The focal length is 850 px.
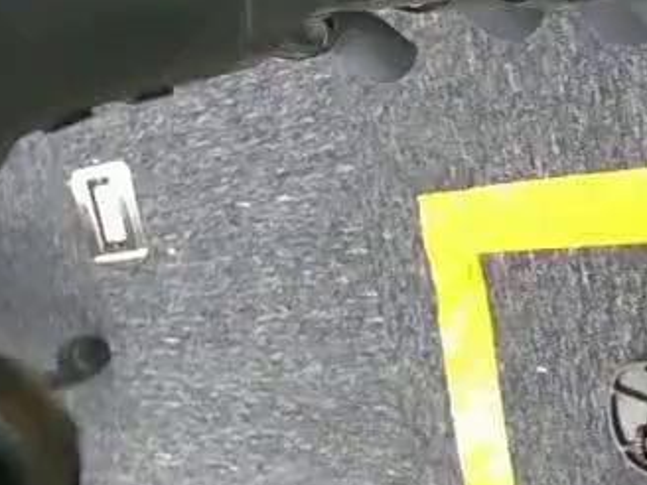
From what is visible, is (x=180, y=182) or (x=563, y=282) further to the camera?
(x=180, y=182)

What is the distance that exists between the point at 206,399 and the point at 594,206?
17.17 inches

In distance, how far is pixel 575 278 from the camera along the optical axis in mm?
549

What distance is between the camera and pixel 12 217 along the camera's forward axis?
96.1 centimetres

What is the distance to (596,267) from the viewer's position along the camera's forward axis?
1.763ft

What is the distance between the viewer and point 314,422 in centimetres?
73.6

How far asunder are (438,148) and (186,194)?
10.58 inches

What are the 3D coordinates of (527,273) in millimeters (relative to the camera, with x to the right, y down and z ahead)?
(140, 20, 573)

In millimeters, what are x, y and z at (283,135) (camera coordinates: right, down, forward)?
(-28, -84, 701)

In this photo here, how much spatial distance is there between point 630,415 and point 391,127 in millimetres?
268

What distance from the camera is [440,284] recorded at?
0.62 metres

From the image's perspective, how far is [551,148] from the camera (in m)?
0.54

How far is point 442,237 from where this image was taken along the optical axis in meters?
0.62

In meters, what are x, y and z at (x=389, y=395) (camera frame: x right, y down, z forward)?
(0.053, 0.122, 0.678)

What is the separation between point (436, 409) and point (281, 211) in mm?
204

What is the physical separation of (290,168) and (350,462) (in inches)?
9.77

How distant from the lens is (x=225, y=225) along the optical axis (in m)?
0.76

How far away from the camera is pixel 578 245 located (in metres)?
0.54

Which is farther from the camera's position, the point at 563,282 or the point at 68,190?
the point at 68,190

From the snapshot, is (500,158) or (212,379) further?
(212,379)

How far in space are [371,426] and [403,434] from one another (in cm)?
3.2
